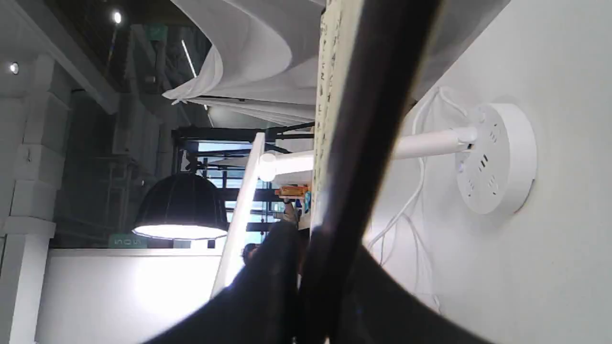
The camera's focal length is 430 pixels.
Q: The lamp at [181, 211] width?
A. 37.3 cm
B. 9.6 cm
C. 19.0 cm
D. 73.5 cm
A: D
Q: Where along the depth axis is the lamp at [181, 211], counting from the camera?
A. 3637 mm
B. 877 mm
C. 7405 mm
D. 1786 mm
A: A
